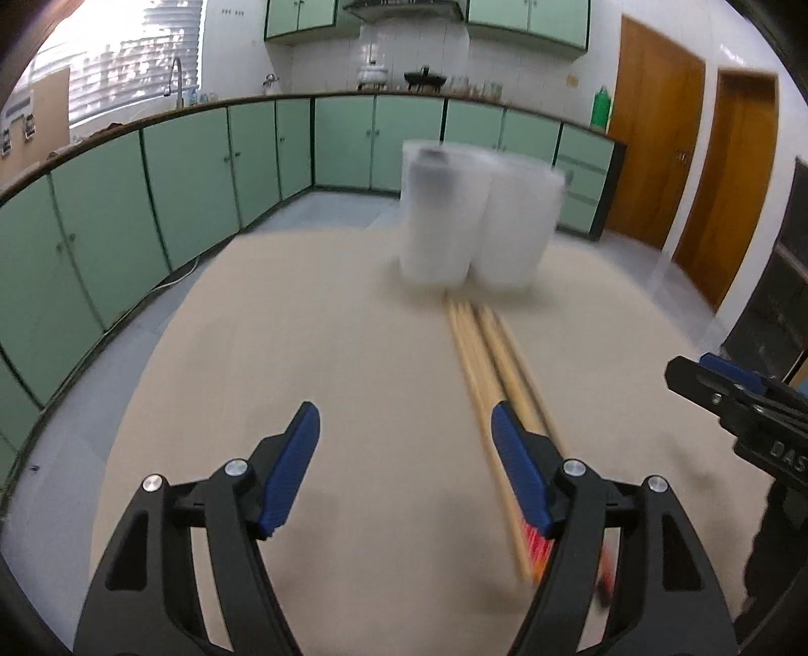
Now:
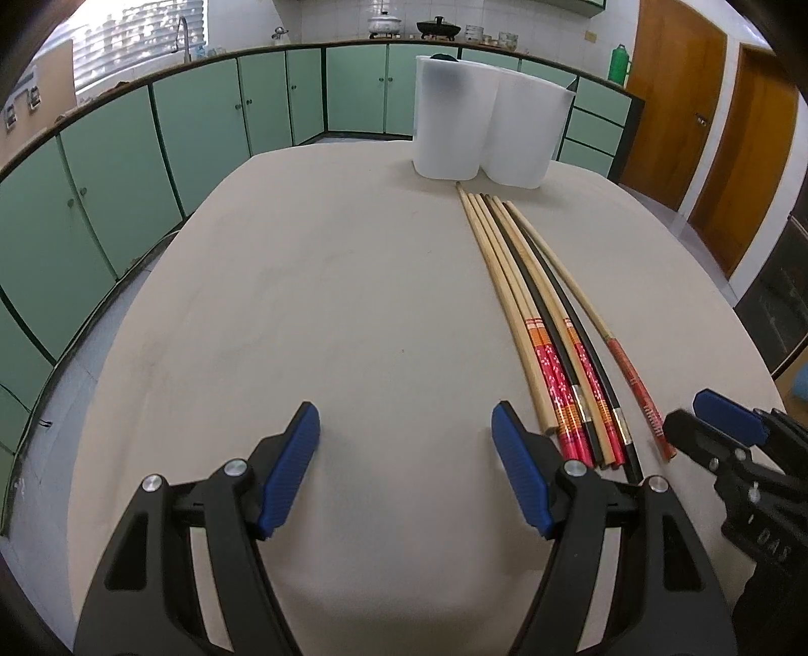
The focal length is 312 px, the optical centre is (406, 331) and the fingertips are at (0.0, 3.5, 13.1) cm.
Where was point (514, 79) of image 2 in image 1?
[507, 177]
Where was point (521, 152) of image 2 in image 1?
[512, 252]
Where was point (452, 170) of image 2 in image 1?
[440, 275]
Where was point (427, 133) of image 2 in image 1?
[416, 237]
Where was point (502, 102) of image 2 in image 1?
[493, 202]
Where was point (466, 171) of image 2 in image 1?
[455, 276]
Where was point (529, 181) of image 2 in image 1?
[520, 281]
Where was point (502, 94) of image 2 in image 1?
[494, 193]
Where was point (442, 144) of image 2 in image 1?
[430, 248]
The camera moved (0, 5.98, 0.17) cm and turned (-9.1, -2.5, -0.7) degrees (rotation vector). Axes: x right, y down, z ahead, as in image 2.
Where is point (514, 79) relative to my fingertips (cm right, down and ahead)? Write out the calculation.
Match in image 1: (507, 177)
Lens distortion: too large to triangulate
Depth ~ 18.5 cm
Right of the camera ~ 9.1 cm
Down from the camera ~ -21.1 cm
From the fingertips = (right, down, depth) - fingertips = (9.1, -21.1, 18.5) - (0.0, 3.5, 13.1) = (9.1, -24.6, 5.4) cm
Between the fingers? no
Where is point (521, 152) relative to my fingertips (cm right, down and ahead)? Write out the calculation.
Match in image 1: (512, 252)
Lens distortion: too large to triangulate
Depth ~ 24.8 cm
Right of the camera ~ 11.1 cm
Down from the camera ~ -17.2 cm
From the fingertips = (right, down, depth) - fingertips = (11.1, -17.2, 24.8) - (0.0, 3.5, 13.1) = (11.1, -20.7, 11.7) cm
Between the fingers? no
